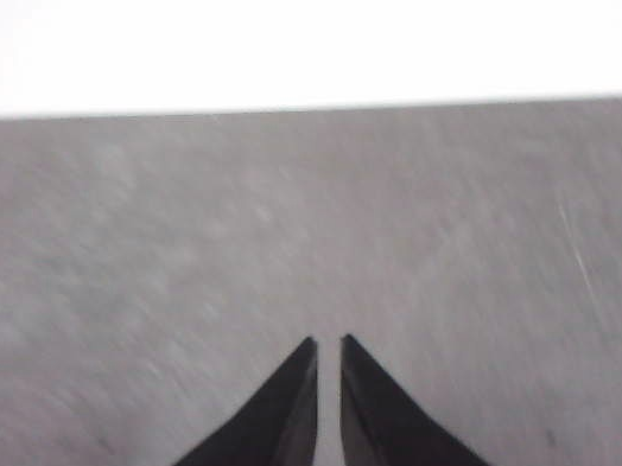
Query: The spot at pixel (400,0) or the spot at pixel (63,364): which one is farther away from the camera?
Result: The spot at pixel (400,0)
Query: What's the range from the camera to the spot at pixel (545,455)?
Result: Roughly 291 millimetres
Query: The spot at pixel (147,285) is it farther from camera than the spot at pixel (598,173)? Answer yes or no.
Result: No
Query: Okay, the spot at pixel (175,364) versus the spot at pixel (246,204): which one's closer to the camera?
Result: The spot at pixel (175,364)
